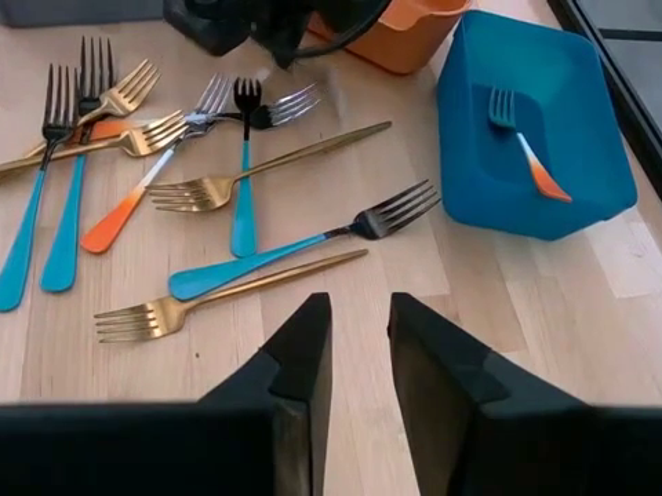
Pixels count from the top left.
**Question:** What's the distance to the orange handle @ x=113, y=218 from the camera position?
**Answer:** Roughly 30.2 cm.

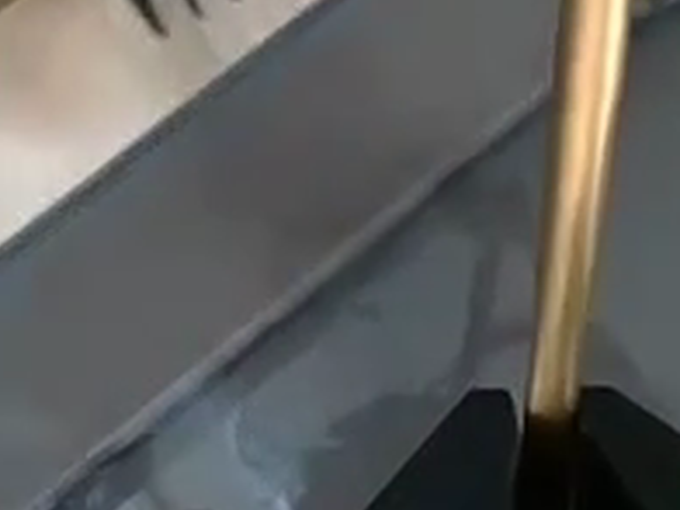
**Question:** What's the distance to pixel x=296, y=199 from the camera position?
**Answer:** Roughly 18.7 cm.

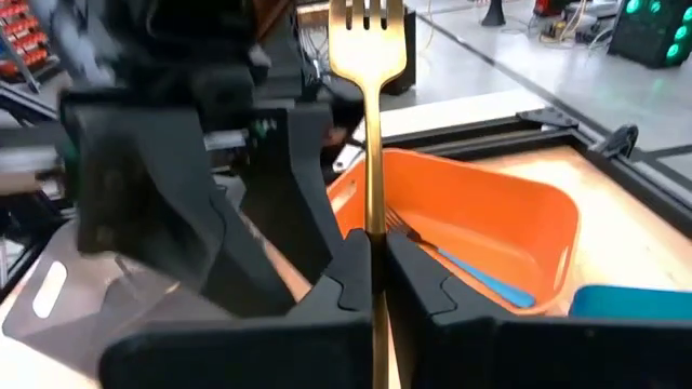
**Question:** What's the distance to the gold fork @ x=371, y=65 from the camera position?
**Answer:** Roughly 11.0 cm.

